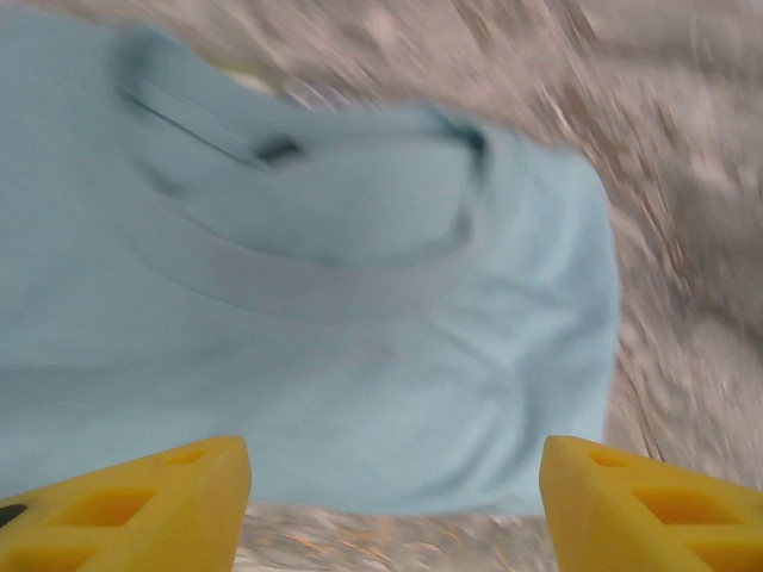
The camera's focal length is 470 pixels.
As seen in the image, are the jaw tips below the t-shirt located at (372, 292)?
Yes.
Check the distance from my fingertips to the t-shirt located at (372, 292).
114 millimetres in a straight line.
